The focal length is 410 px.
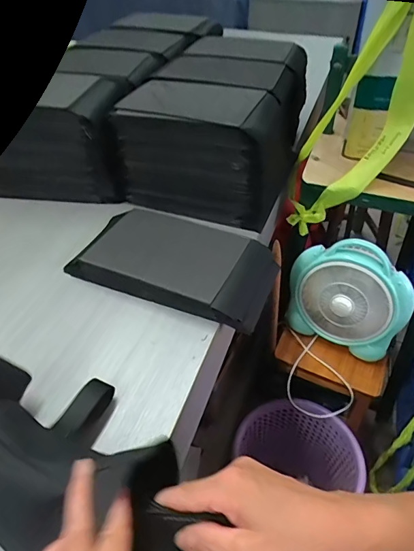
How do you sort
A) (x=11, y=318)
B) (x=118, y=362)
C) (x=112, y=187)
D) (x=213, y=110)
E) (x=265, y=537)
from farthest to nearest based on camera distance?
(x=112, y=187)
(x=213, y=110)
(x=11, y=318)
(x=118, y=362)
(x=265, y=537)

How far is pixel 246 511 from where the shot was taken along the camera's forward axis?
11.28 inches

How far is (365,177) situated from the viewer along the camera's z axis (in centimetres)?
77.9

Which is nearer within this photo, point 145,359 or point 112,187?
point 145,359

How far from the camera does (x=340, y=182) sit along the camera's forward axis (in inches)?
30.29

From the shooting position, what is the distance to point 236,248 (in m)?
0.60

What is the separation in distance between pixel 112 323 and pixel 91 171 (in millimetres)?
308

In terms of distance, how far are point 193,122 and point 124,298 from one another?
28.3 centimetres

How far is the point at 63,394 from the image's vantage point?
0.49m

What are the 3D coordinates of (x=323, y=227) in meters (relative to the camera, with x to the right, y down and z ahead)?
(0.464, -0.192, 1.630)

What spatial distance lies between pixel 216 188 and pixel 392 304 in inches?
15.93

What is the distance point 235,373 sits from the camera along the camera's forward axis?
94.4 centimetres

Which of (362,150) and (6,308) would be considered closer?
(6,308)

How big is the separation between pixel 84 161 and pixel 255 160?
11.85 inches

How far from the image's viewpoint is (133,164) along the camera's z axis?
70.2 centimetres

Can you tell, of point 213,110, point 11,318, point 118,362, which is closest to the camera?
point 118,362

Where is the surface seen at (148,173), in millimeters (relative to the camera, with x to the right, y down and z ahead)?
(-100, -176, 702)

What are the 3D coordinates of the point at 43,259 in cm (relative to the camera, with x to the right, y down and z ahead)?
(-27.1, -2.7, 67.6)

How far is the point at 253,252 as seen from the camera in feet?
2.02

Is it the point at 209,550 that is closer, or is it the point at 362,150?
the point at 209,550

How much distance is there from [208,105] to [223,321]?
353mm

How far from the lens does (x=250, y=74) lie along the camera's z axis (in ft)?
2.58

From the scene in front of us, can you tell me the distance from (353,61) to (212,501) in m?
0.83
